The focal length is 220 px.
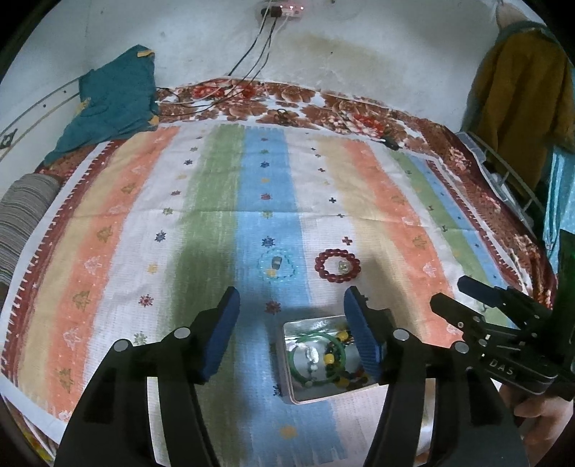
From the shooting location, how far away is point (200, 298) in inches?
10.97

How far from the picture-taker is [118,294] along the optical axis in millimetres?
247

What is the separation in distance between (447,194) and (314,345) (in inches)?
28.23

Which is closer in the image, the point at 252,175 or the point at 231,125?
the point at 252,175

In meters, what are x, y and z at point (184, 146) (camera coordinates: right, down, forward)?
(-0.286, -0.242, 0.508)

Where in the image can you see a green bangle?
(300, 339)

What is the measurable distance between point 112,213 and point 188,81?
0.77 meters

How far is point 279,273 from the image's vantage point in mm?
334

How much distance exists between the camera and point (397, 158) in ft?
2.30

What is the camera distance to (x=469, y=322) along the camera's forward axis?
0.376 feet

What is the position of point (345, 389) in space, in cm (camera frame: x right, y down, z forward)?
(7.0, 19.7, 22.9)

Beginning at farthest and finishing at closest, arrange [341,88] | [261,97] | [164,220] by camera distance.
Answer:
[341,88]
[261,97]
[164,220]

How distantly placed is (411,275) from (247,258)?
0.994 ft

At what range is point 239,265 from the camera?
0.33 m

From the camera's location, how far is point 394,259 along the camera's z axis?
0.39 meters

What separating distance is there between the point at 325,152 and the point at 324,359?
0.54 metres

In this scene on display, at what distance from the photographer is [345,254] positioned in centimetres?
37.7

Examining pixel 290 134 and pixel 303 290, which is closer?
pixel 303 290
